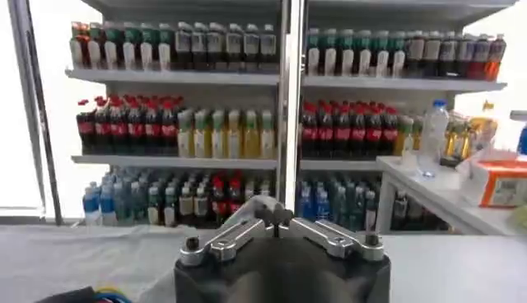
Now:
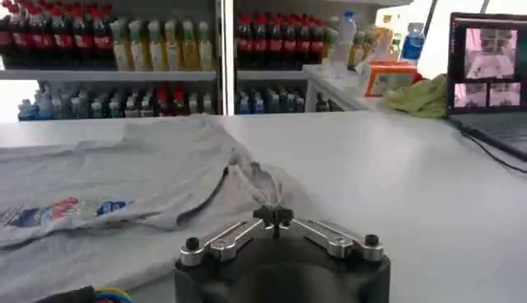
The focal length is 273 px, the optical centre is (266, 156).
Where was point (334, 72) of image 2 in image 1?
[422, 168]
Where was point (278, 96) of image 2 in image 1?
[345, 189]
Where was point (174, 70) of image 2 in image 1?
[234, 158]
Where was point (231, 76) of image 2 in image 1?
[293, 164]
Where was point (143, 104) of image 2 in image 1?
[198, 191]
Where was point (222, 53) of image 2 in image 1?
[285, 142]
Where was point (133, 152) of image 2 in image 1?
out of view
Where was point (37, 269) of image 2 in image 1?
out of view
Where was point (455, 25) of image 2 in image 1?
out of view
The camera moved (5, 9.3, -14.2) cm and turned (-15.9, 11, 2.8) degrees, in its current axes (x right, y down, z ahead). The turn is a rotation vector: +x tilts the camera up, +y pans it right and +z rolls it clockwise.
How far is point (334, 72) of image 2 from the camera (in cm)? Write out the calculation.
Same point in image 1: (422, 168)
Lens distortion: small
With the camera's turn undone = (422, 168) rotated by (15.9, -11, -2.8) degrees = (360, 87)
Disparity in x = 360 - 334 = 26 px
Pixels from centre = 360 - 266 = 94 px
Depth = (focal length * move right - pixels from centre * move ahead) / disparity = (273 * 5 - 94 * (-14.2)) / 26 = (1365 - (-1334.8)) / 26 = 2699.8 / 26 = 103.8 cm
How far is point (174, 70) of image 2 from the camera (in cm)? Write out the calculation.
Same point in image 1: (234, 158)
Lens distortion: small
With the camera's turn undone = (234, 158) rotated by (15.9, -11, -2.8) degrees = (175, 82)
Disparity in y = 82 - 70 = 12 px
Pixels from centre = 82 - 156 = -74 px
Depth = (focal length * move down - pixels from centre * move ahead) / disparity = (273 * 9.3 - (-74) * (-14.2)) / 12 = (2538.9 - 1050.8) / 12 = 1488.1 / 12 = 124.0 cm
